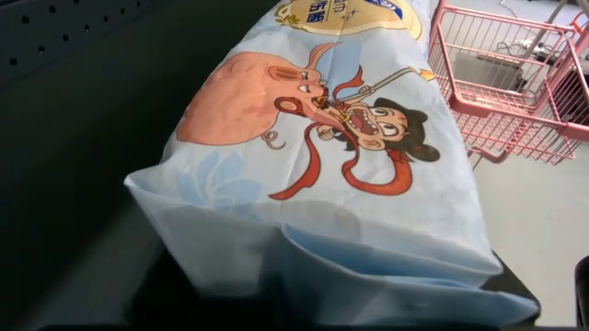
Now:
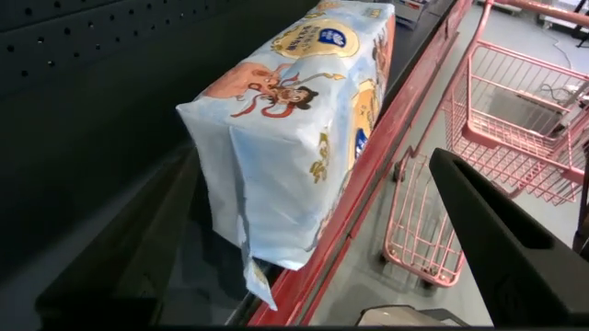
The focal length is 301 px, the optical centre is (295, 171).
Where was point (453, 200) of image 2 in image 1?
on the gripper
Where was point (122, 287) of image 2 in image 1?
on the gripper
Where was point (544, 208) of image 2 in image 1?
[526, 164]
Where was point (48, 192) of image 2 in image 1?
out of view
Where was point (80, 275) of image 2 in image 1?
on the gripper
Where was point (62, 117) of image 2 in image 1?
out of view
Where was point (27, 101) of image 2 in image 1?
out of view
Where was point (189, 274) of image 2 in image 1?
out of view
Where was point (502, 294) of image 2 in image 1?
on the gripper
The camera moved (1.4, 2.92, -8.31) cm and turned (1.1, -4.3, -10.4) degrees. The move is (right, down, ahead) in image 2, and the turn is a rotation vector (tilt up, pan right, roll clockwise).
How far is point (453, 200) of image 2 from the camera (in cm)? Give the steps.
In image 1: it moves with the camera, so can't triangulate
Depth ≈ 10.8 cm
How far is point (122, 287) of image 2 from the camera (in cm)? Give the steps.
In image 1: it moves with the camera, so can't triangulate
Depth ≈ 6.6 cm
